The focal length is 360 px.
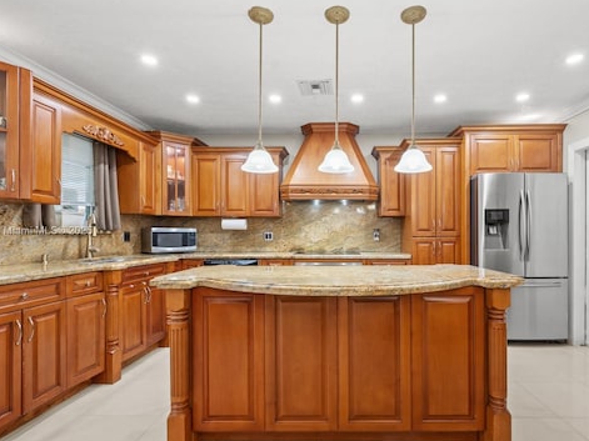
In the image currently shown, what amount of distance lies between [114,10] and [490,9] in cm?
237

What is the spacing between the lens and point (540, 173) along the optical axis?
3.81 metres

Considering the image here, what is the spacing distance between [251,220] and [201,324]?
3103mm

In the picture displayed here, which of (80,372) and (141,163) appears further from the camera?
(141,163)

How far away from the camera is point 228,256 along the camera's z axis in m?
4.40

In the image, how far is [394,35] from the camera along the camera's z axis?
255cm

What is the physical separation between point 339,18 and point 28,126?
224 centimetres

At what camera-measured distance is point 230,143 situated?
524 centimetres

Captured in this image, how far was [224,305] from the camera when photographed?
208 cm

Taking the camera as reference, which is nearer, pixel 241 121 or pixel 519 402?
pixel 519 402

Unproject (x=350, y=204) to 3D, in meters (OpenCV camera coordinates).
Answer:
(0.79, -0.22, 4.98)

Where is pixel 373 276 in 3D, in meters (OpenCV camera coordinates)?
(0.46, 0.32, 2.04)

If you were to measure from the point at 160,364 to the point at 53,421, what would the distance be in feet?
3.54

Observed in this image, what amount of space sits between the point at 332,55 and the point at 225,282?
78.4 inches

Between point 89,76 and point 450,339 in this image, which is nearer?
point 450,339

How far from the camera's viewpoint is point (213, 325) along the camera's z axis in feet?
6.86

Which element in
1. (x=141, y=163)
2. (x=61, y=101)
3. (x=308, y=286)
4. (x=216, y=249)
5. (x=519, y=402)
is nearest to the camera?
(x=308, y=286)

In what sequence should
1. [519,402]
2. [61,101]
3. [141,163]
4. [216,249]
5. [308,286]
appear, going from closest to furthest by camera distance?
[308,286], [519,402], [61,101], [141,163], [216,249]

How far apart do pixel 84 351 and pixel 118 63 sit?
7.55 feet

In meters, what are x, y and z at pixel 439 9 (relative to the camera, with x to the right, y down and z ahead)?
(0.91, -1.32, 2.23)

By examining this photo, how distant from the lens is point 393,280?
1872 millimetres

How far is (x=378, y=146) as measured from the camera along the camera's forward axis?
4718 millimetres

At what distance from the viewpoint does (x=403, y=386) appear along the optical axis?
1942 mm
